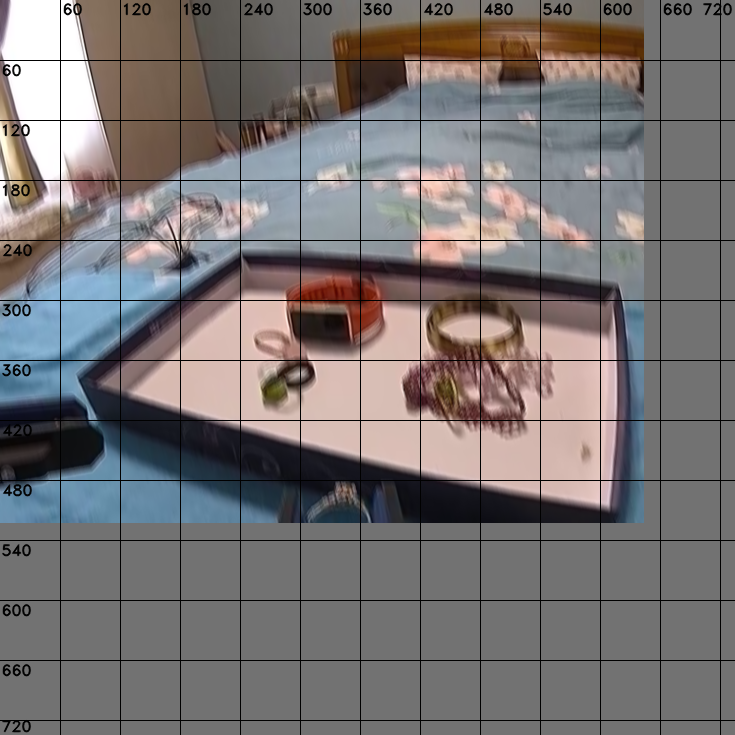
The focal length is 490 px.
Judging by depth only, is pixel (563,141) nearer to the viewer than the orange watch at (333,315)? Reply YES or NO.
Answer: NO
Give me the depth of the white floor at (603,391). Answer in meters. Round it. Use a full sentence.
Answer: The distance from the camera to the white floor at (603,391) comes out to 0.23 metres.
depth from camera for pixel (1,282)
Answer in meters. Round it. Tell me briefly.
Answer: Measured from the camera, pixel (1,282) is 1.89 metres away.
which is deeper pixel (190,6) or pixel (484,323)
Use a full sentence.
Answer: Of pixel (190,6) and pixel (484,323), the one with the larger depth is pixel (190,6).
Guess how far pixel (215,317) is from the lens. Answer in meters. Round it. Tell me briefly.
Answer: Pixel (215,317) lies at roughly 0.38 metres from the camera.
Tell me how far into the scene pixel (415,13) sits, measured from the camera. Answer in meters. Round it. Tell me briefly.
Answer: The z-distance from the camera to pixel (415,13) is 2.17 metres.
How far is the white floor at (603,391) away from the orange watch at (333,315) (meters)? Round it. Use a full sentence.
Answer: Measured in 3D, the distance from the white floor at (603,391) to the orange watch at (333,315) is 0.17 metres.
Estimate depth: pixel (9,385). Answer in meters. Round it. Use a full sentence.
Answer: The distance from the camera to pixel (9,385) comes out to 0.34 metres.
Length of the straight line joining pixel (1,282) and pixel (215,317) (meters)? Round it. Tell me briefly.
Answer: Straight-line distance, pixel (1,282) to pixel (215,317): 2.03 metres.
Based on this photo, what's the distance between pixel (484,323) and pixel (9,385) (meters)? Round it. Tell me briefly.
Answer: The Euclidean distance from pixel (484,323) to pixel (9,385) measures 0.37 metres.
